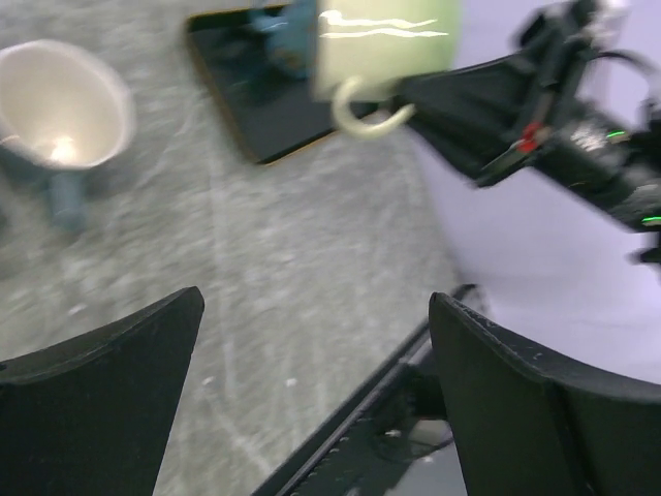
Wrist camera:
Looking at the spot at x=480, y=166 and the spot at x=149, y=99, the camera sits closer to the spot at x=480, y=166.
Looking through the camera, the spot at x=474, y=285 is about 82.7 centimetres away.
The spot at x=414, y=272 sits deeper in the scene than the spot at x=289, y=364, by 20.2 centimetres.
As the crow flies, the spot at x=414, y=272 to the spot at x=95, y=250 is 48.6 centimetres.
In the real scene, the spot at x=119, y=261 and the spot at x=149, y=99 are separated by 17.2 centimetres, point to point.
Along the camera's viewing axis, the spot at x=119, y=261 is 37.4 centimetres out.
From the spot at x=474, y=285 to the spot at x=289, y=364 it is 48.9 centimetres.
